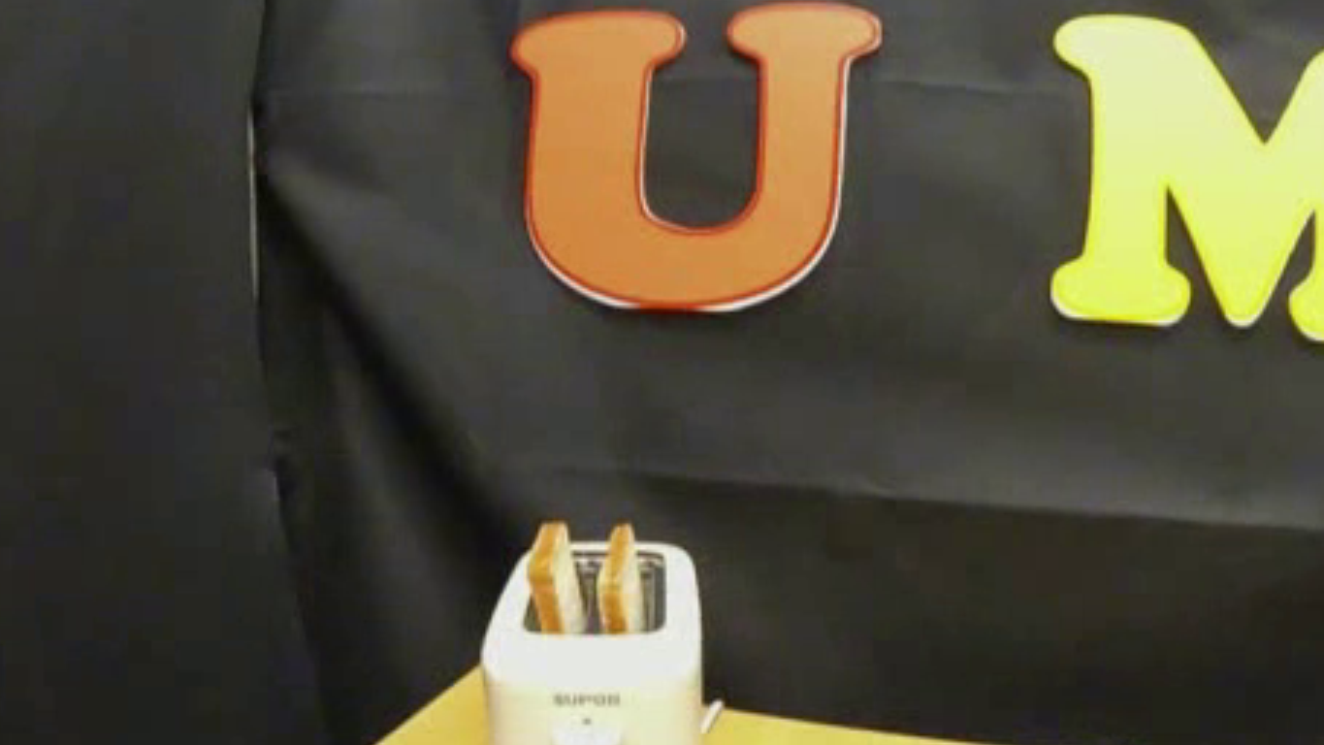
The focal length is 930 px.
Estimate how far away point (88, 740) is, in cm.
63.9
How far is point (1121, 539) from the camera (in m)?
0.69
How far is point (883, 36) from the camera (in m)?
0.64
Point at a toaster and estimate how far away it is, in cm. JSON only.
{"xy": [595, 667], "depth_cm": 45.6}
